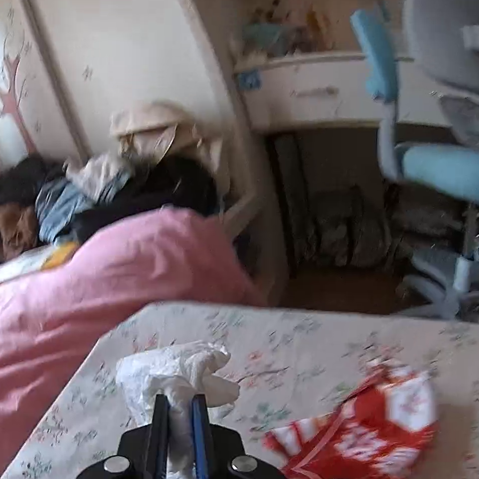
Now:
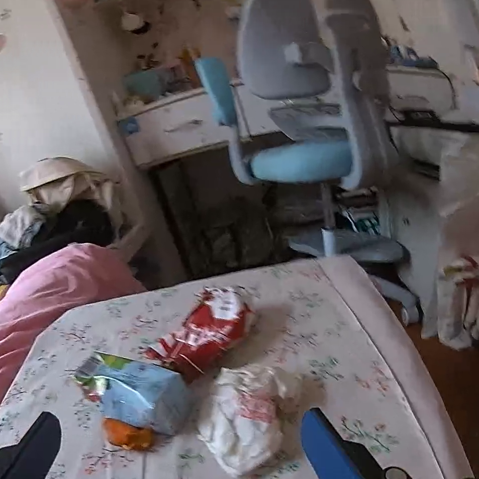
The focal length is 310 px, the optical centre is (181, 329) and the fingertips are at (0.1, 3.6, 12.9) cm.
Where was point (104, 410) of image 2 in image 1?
out of view
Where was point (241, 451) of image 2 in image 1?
out of view
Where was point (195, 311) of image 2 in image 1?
[360, 393]
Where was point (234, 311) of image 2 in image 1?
[423, 419]
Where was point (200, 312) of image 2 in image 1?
[368, 399]
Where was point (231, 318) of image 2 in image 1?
[417, 429]
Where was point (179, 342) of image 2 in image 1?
[323, 439]
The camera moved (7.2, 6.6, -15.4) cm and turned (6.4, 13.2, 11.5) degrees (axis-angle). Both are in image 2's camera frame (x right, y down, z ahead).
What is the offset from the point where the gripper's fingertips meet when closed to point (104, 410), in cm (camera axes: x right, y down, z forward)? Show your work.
Same point in image 1: out of view, so can't triangulate
Depth by eye ~ 29.3 cm
Right of the camera ~ -7.6 cm
Down from the camera ~ 8.0 cm
Offset = (right, down, depth) - fingertips = (-7.6, 8.0, 29.3) - (0.1, 3.6, 12.9) = (-7.7, 4.4, 16.4) cm
Between the fingers? no
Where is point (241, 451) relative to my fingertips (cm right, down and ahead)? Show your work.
Same point in image 1: out of view, so can't triangulate
Depth by eye ~ 21.5 cm
Right of the camera ~ 4.5 cm
Down from the camera ~ 9.1 cm
Offset = (right, down, depth) - fingertips = (4.5, 9.1, 21.5) - (0.1, 3.6, 12.9) = (4.4, 5.5, 8.6) cm
Between the fingers? no
